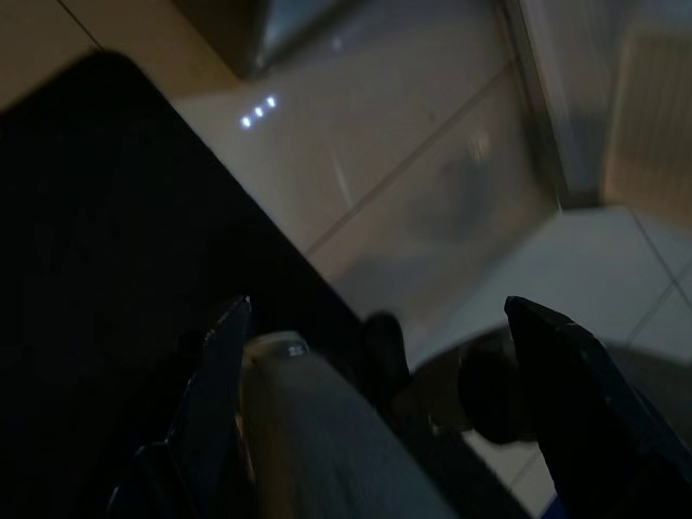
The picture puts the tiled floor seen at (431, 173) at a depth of 73.3cm.
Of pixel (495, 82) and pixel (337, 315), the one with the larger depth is pixel (495, 82).
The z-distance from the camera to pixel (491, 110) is 78.3cm.
